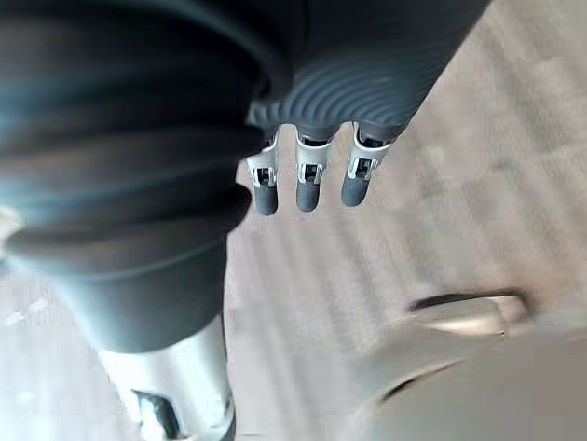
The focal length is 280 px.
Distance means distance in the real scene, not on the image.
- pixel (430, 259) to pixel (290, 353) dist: 382 mm
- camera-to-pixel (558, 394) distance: 130 mm
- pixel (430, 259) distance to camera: 557 mm
